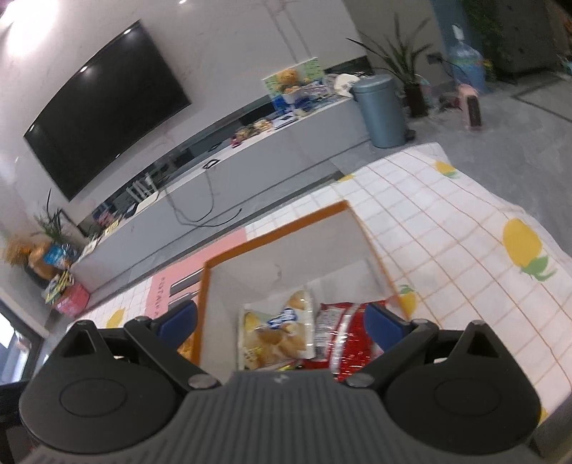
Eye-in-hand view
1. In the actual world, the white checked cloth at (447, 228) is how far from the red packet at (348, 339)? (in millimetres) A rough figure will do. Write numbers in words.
two hundred twenty-eight millimetres
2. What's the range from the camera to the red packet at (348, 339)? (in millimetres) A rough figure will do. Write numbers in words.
two hundred seventy-three millimetres
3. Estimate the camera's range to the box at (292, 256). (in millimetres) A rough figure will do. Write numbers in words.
three hundred sixty-six millimetres
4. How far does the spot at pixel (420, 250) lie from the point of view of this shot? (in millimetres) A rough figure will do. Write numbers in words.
three hundred forty-nine millimetres
